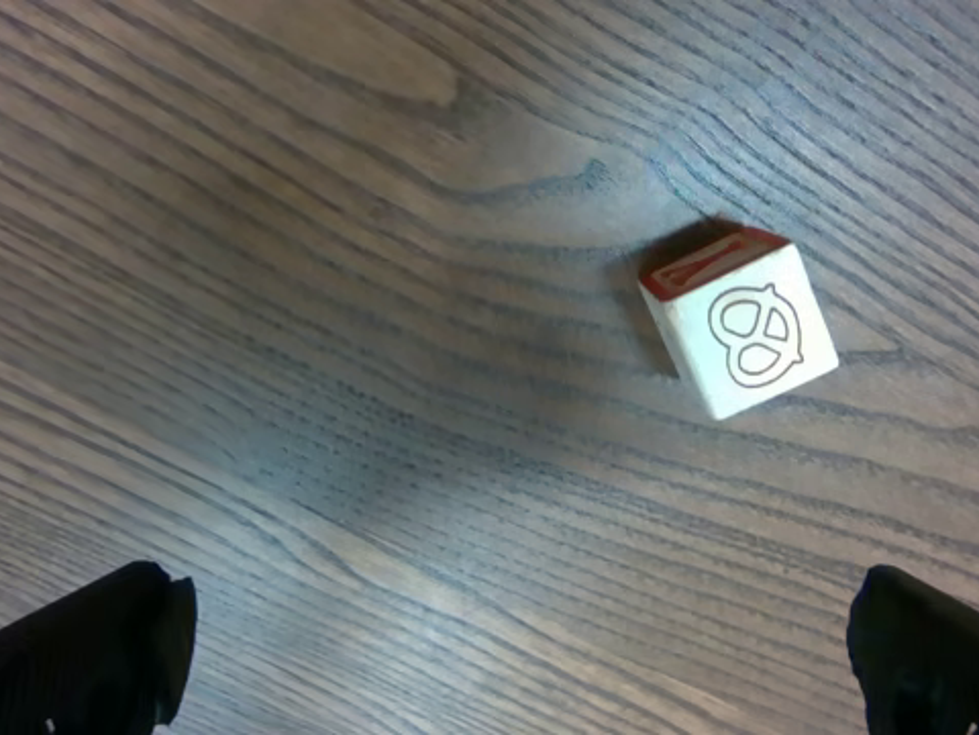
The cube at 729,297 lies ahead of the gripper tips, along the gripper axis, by 6.0 centimeters.
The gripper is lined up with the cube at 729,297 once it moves 4.9 centimeters to the right and 2.5 centimeters up.
